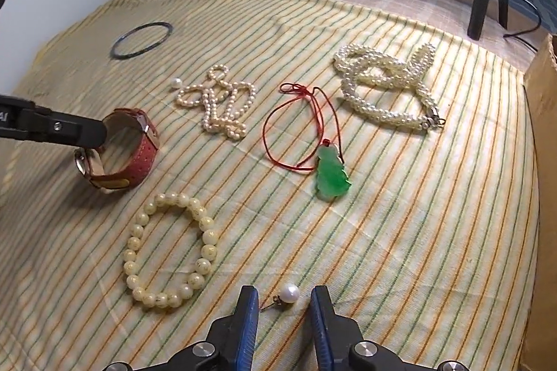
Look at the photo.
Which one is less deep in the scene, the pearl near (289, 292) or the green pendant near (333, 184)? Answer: The pearl is the nearer one.
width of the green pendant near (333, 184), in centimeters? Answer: About 1.5 centimeters, judging by the image.
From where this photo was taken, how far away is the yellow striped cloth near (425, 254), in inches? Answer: Roughly 5.1 inches.
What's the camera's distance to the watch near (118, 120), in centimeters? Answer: I'd estimate 17.0 centimeters.
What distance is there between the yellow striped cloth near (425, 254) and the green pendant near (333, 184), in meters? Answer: They're about 0.059 meters apart.
